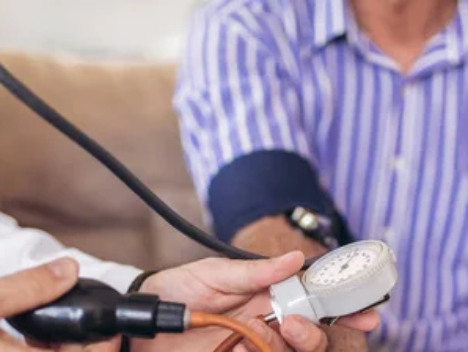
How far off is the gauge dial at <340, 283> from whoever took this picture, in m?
About 1.02 metres

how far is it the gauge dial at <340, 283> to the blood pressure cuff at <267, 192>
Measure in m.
About 0.42 metres

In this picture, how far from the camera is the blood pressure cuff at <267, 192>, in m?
About 1.42 metres

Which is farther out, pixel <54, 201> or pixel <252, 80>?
Pixel <54, 201>

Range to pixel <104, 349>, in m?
About 0.99 metres

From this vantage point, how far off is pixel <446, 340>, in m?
About 1.69 metres

